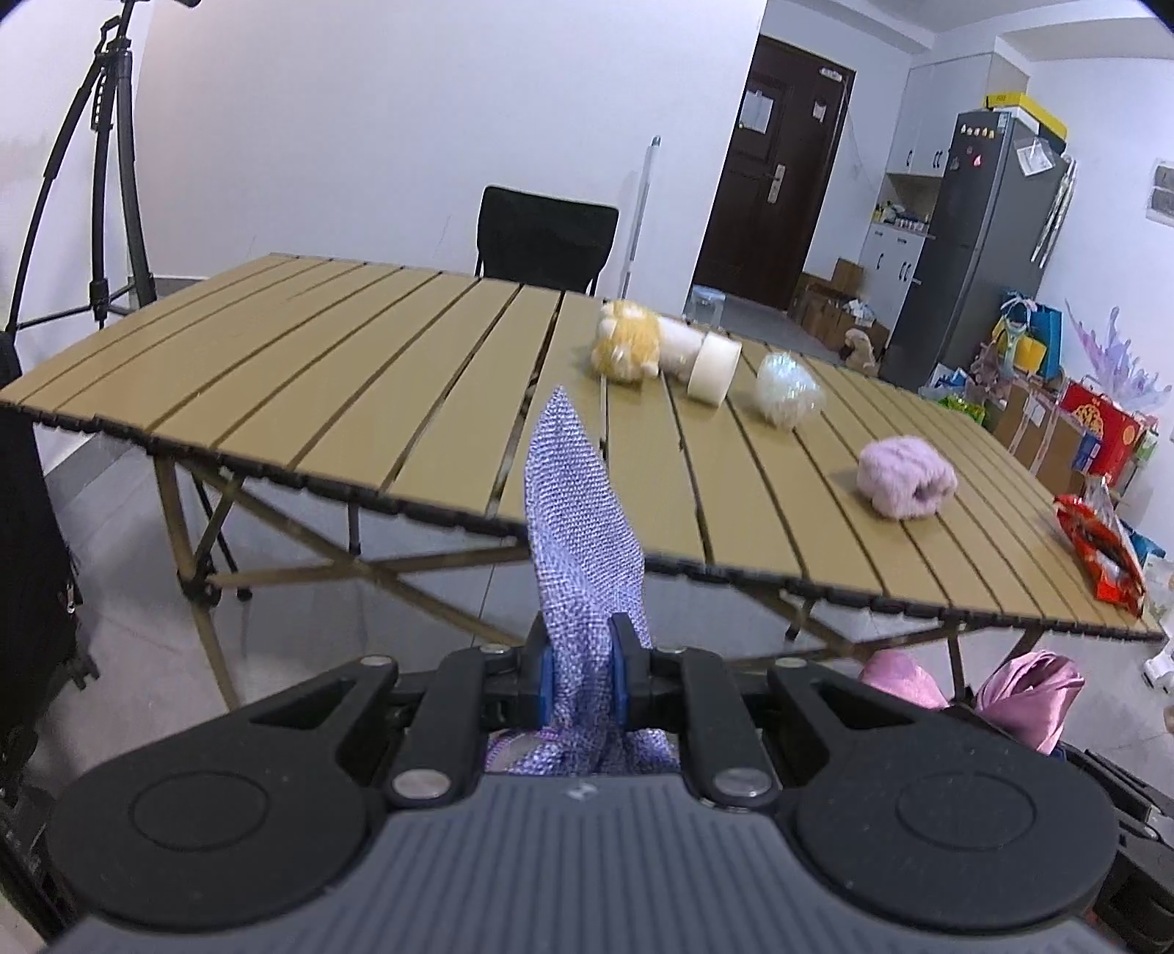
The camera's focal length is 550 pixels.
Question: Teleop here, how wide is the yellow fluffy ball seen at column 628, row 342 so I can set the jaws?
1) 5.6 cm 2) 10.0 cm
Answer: 1)

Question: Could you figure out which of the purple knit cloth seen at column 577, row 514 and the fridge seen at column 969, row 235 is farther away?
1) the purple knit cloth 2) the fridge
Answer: 2)

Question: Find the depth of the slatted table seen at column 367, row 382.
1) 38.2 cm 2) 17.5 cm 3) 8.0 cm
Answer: 1)

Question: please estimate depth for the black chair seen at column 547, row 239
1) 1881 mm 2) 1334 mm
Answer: 2)

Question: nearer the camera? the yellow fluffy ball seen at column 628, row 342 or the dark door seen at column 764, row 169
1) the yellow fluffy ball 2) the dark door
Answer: 1)

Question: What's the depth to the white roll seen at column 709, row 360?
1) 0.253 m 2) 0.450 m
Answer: 2)

